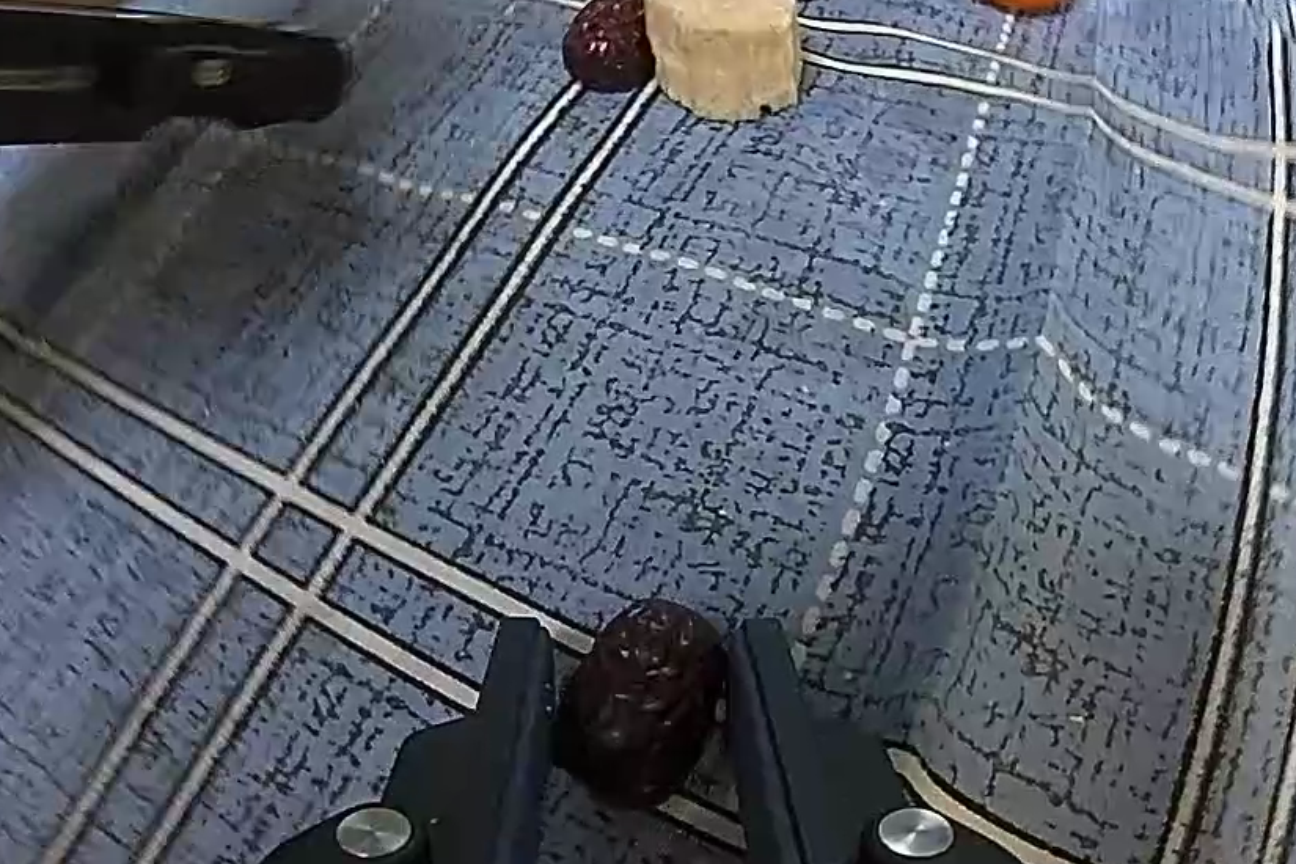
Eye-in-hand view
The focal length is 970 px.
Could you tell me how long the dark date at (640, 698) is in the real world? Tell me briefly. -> 0.026 meters or so.
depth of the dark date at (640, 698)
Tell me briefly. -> The dark date at (640, 698) sits about 0.112 meters away.
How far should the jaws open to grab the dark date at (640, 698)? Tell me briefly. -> The dark date at (640, 698): about 0.018 meters.
